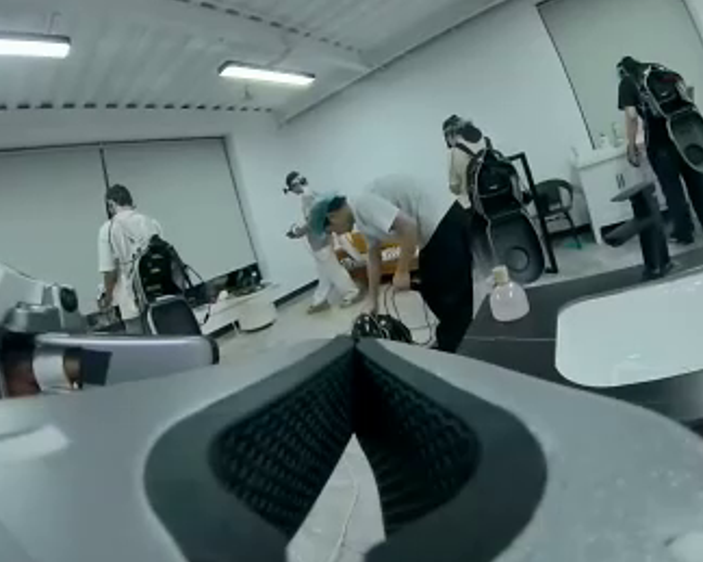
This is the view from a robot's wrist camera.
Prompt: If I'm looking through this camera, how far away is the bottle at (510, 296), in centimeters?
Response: I'd estimate 64.1 centimeters.

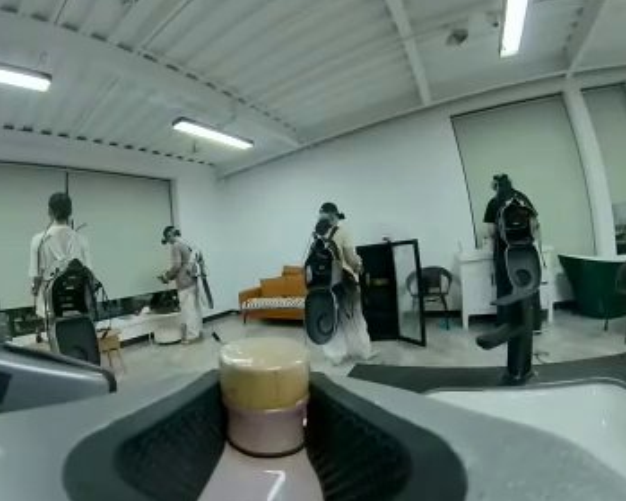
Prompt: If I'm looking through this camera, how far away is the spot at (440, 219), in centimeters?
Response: I'd estimate 330.0 centimeters.

